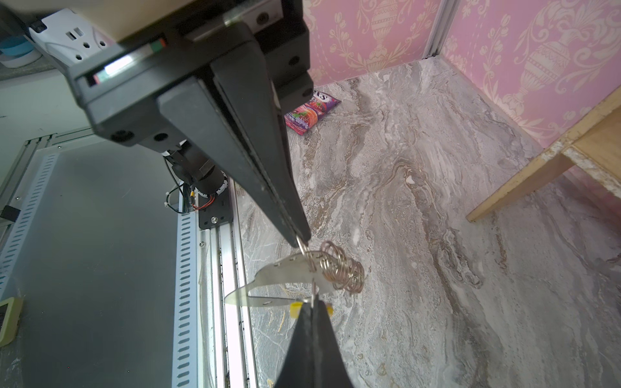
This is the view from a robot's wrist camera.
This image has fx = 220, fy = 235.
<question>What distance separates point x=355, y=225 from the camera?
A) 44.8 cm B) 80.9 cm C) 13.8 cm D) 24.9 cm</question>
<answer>A) 44.8 cm</answer>
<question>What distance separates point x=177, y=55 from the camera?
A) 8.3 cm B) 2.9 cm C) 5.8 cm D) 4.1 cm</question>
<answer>A) 8.3 cm</answer>
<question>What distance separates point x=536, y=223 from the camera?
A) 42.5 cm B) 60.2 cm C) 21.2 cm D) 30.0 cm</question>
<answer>A) 42.5 cm</answer>
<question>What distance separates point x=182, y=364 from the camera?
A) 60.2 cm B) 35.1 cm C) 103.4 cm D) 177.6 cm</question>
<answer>B) 35.1 cm</answer>
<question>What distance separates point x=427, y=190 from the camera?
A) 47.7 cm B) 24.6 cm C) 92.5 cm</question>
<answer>A) 47.7 cm</answer>
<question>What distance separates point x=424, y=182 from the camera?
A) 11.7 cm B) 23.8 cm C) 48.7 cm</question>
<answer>C) 48.7 cm</answer>
